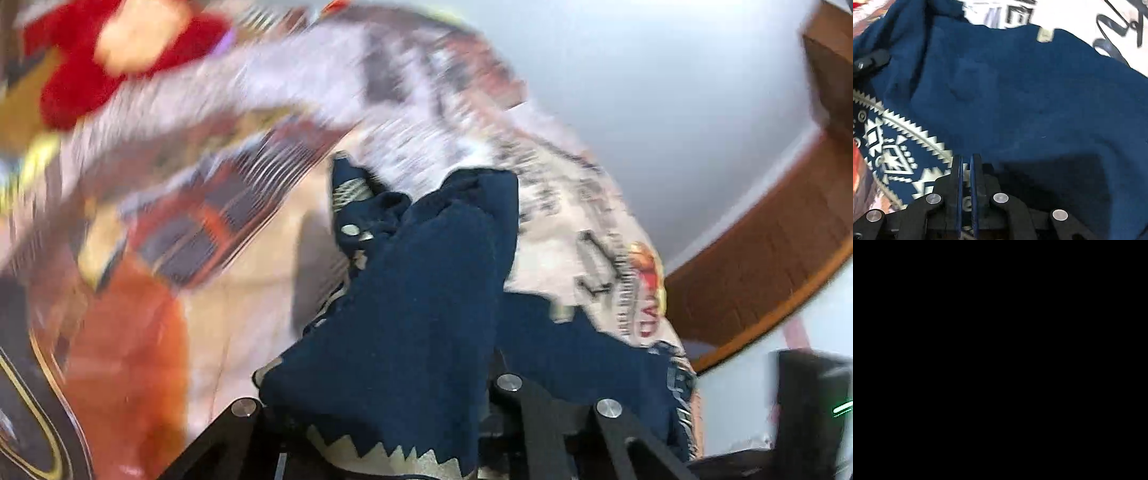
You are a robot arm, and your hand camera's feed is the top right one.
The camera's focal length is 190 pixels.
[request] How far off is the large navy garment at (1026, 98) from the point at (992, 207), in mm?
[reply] distance from the point at (992, 207) to the large navy garment at (1026, 98) is roughly 106 mm
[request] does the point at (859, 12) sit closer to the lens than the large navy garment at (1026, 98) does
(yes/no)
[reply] No
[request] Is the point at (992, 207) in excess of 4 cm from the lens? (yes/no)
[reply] Yes
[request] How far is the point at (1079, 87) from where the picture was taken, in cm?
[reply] The distance between the lens and the point at (1079, 87) is 15.7 cm.
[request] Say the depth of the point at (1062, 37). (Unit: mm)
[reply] In camera coordinates, the point at (1062, 37) has a depth of 175 mm.
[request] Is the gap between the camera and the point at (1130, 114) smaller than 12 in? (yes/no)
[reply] Yes
